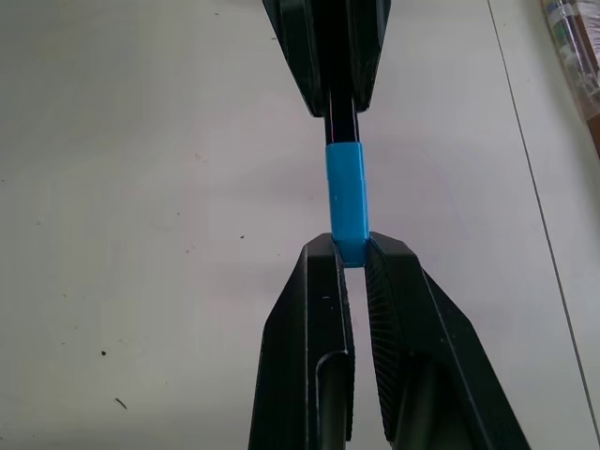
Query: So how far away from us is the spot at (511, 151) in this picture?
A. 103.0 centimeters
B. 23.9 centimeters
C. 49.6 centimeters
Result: B.
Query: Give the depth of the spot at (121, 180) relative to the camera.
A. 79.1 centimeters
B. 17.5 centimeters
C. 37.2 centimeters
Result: B.
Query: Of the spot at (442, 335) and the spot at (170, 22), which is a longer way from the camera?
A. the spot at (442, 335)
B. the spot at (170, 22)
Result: B.
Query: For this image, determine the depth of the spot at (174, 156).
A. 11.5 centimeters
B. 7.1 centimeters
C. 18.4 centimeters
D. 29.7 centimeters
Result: C.
